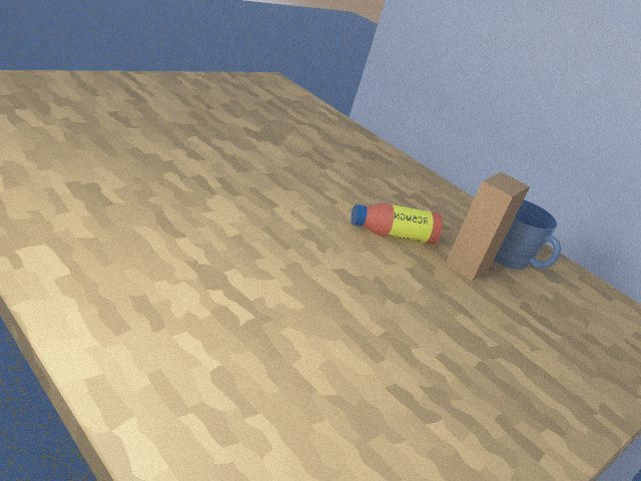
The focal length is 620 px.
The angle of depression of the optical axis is 30 degrees.
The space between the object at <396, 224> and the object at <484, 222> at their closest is 2.8cm.
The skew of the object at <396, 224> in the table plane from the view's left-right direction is 7 degrees.
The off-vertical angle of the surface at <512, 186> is 90 degrees.
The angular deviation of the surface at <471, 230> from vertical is 0 degrees.
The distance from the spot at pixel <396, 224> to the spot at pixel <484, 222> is 11.9cm.
